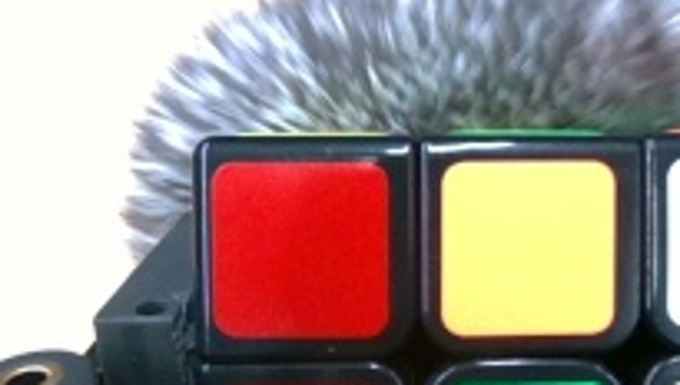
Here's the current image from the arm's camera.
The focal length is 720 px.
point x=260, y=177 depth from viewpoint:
0.073 m
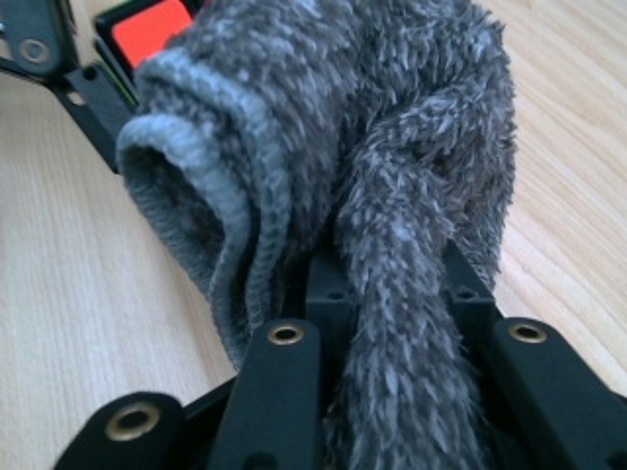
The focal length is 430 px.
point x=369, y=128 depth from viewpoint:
0.088 m
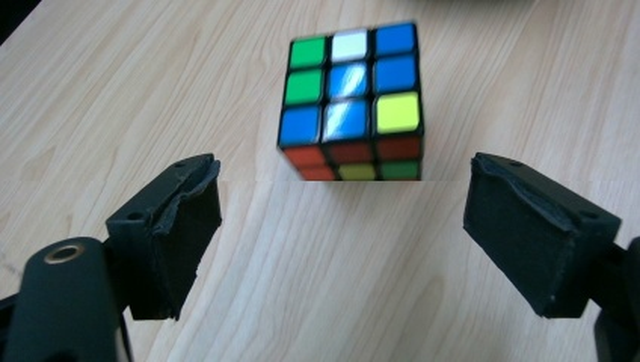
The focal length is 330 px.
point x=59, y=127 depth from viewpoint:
0.262 m
